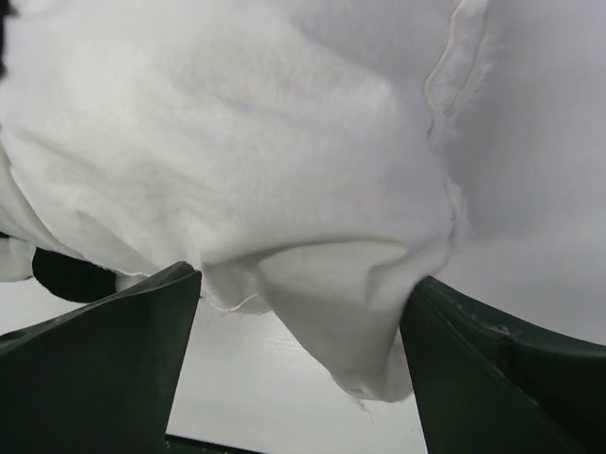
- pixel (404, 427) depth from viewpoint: 36 centimeters.
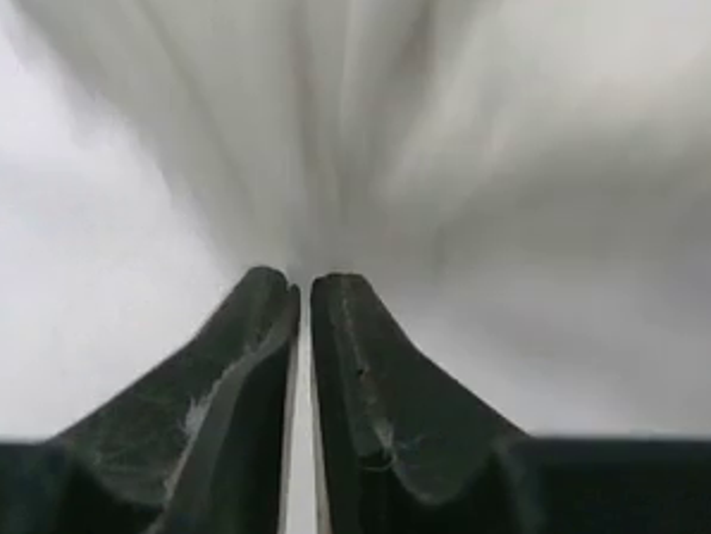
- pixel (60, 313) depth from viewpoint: 38 centimeters.
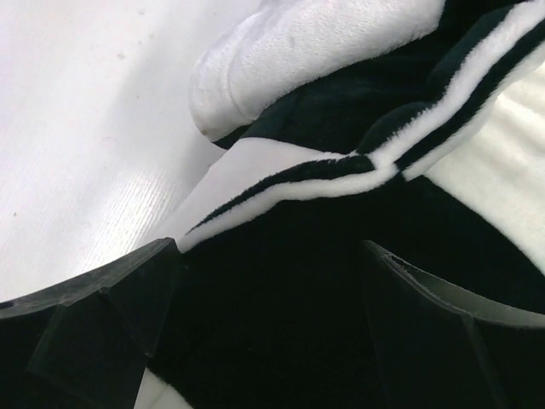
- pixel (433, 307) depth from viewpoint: 7 centimeters.
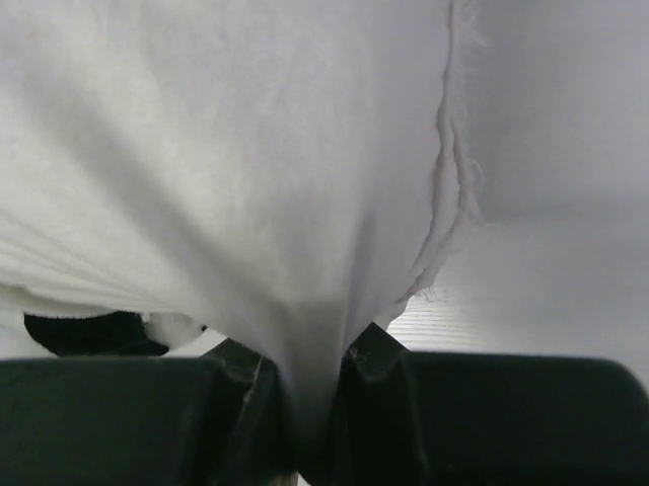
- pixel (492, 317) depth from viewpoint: 30 centimeters.
